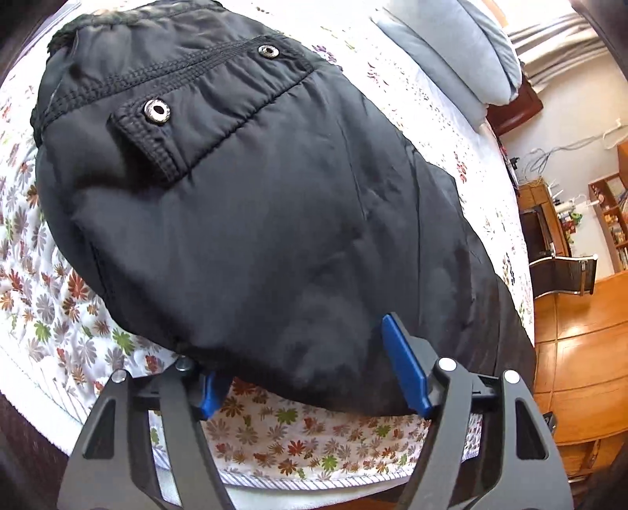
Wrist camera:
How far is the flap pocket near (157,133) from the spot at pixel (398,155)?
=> 135 millimetres.
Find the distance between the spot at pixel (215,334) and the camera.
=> 66 millimetres.
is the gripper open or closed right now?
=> the gripper is open, with its two fingers spread apart.
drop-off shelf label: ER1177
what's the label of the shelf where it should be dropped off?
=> shelf ER1177
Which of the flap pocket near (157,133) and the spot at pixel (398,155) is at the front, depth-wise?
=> The flap pocket near (157,133).
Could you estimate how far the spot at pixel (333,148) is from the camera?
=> 106 millimetres.
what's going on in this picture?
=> a gripper with blue-tipped fingers is reaching toward a black padded garment lying on a bed with a leaf-patterned cover, with wooden furniture off to the side.
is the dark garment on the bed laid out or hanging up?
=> it's laid out flat on the bed.
